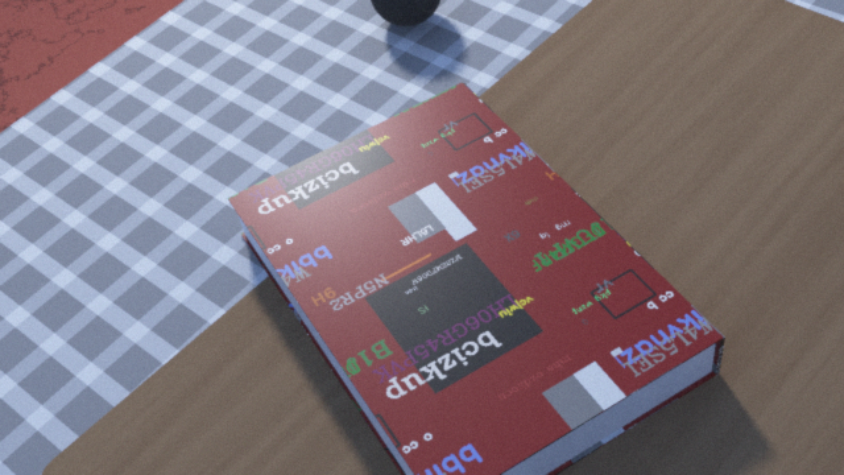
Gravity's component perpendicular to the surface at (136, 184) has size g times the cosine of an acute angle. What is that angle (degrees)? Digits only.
0
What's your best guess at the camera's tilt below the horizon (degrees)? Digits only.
48
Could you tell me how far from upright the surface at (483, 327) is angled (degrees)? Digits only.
90
